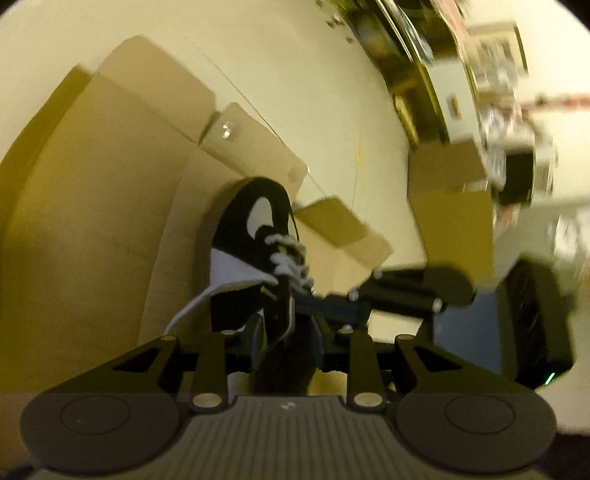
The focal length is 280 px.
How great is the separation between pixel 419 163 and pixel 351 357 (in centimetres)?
117.6

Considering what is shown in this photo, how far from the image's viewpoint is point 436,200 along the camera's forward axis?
0.885 meters

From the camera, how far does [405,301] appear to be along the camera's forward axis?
0.184 metres

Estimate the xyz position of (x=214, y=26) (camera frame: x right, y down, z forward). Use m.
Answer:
(-0.099, -0.311, 0.267)

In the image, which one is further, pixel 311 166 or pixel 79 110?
pixel 311 166

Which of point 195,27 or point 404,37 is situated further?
point 404,37

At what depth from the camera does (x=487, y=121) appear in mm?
973

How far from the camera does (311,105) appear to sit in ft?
1.465

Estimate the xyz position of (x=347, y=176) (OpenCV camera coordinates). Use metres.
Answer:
(0.121, -0.158, 0.527)

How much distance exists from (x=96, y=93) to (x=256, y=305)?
218mm

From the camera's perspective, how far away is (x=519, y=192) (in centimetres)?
113.0

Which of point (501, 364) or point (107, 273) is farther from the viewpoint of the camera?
point (107, 273)

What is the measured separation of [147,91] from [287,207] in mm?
179

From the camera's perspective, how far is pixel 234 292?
200 millimetres

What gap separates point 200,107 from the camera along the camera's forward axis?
9.32 inches

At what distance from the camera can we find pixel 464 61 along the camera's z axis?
0.733 m

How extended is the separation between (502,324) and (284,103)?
0.394m

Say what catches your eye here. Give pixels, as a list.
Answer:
- black-and-white lace-up shoe (254, 254)
